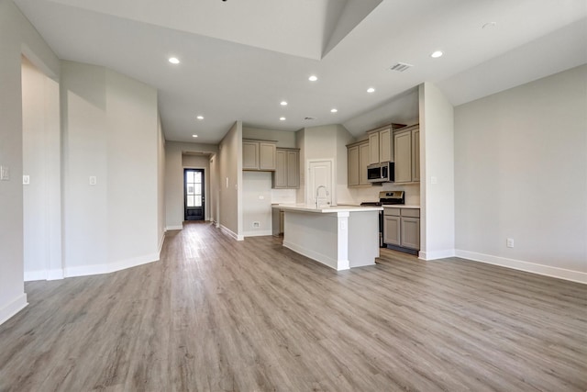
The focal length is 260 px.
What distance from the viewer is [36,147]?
335 cm

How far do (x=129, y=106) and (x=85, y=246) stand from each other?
6.94ft

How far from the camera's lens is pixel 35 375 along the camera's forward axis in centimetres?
160

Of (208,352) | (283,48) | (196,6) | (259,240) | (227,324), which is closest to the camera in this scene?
(208,352)

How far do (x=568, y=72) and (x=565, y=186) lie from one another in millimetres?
1447

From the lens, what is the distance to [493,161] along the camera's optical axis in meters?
4.15

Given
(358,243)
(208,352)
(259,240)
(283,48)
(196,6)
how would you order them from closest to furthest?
(208,352) < (196,6) < (283,48) < (358,243) < (259,240)

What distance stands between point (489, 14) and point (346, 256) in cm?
323

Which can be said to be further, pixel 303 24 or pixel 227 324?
pixel 303 24

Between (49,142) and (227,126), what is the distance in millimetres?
4011

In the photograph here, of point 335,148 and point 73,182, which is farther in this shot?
point 335,148

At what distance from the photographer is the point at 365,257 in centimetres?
407

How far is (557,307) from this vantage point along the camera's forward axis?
2541 millimetres

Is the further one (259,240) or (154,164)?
(259,240)

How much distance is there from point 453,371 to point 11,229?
12.2 ft

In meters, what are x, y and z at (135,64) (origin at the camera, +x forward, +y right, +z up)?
(3.62, -2.16, 1.79)

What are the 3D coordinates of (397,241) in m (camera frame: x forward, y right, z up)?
(5.11, 2.01, -0.89)

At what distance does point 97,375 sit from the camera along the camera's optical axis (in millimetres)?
1591

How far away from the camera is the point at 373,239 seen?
4.14 m

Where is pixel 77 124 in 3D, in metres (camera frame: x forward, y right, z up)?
(3.57, -2.91, 0.96)

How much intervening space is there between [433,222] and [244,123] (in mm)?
4931

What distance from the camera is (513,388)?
1.48 m

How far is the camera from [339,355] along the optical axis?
1789mm
